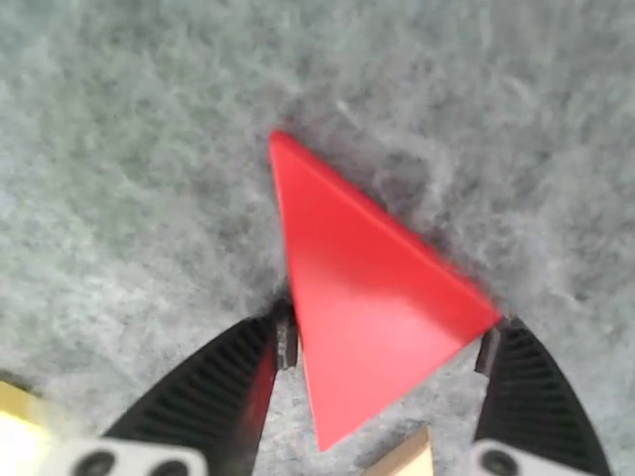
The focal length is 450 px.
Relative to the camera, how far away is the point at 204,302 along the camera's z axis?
4.58 inches

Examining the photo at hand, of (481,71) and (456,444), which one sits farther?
(456,444)

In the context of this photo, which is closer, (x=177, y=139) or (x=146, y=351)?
(x=177, y=139)

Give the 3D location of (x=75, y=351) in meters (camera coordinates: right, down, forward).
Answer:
(-0.069, 0.031, 0.123)

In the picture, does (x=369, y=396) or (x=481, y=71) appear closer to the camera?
(x=481, y=71)

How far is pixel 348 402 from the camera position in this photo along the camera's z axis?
0.124 m

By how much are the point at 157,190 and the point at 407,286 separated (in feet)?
0.202

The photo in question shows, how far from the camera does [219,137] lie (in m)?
0.096

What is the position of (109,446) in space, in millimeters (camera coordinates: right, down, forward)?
(-36, 35, 74)

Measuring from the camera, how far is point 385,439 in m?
0.139

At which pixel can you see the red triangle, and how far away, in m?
(367,297), 0.107 m

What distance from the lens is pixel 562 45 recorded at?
0.086m

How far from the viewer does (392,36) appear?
8.6 centimetres

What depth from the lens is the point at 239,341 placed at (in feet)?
0.334

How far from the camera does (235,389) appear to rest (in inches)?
3.60

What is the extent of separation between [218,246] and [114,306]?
34mm

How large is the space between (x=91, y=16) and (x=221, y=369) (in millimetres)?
74
